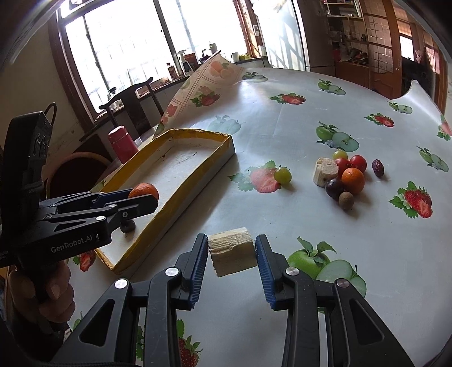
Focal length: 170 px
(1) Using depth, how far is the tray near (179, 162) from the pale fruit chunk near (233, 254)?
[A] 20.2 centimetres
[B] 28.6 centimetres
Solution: [B]
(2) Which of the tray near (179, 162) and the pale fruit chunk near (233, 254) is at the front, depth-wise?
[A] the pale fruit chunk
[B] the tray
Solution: [A]
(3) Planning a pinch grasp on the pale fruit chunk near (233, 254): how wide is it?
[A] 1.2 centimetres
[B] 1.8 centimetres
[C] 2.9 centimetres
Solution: [C]
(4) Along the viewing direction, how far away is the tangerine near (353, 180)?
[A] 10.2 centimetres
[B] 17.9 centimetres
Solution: [B]
